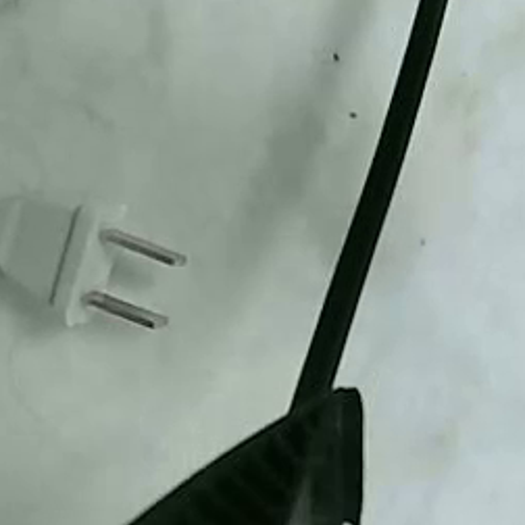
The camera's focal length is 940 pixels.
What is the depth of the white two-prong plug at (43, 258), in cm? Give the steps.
Actual size: about 2.0 cm
Opposite edges: (38, 301), (51, 202)
Size in the image = sqrt((51 - 38)^2 + (301 - 202)^2) = 100 px
Depth = focal length * actual size / size in the image = 940 * 2.0 / 100 = 18.8 cm
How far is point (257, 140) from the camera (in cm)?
18.8
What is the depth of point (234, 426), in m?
0.188
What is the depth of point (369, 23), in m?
0.189
